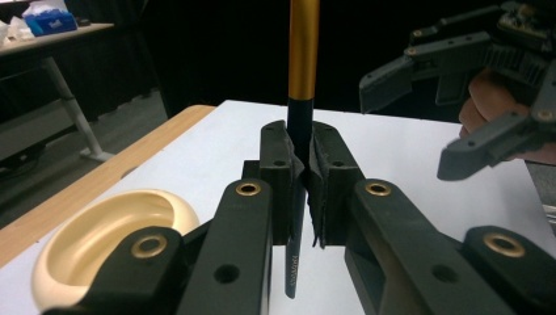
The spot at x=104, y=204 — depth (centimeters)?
That's 21.8 centimeters.
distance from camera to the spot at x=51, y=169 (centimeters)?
I'd estimate 166.1 centimeters.
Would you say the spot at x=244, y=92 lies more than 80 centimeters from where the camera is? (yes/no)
Yes.
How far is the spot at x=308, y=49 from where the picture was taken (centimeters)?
Somewhere near 8.9 centimeters.
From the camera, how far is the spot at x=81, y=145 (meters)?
Its depth is about 1.881 meters.
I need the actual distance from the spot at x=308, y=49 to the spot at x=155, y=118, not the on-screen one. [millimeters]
Close to 2270 millimeters.
